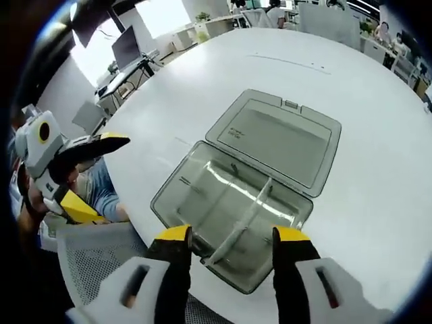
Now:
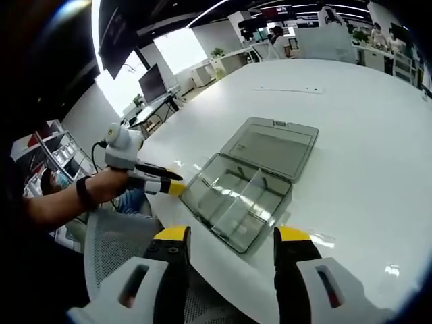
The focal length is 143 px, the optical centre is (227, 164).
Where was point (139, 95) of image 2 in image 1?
[114, 62]
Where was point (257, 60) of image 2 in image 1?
[245, 26]
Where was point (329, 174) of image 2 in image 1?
[343, 181]
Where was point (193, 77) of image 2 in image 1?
[173, 41]
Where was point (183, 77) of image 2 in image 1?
[162, 41]
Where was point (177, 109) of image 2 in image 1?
[151, 74]
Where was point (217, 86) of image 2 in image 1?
[200, 48]
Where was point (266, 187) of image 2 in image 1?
[271, 195]
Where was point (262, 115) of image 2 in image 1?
[258, 86]
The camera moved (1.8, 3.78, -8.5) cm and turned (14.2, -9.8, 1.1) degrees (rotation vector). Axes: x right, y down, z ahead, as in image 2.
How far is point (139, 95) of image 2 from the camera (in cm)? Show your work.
Match in image 1: (114, 62)
Lens distortion: too large to triangulate
Estimated depth ≈ 235.5 cm
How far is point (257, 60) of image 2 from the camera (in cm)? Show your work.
Match in image 1: (245, 26)
Lens distortion: too large to triangulate
Estimated depth ≈ 292.2 cm
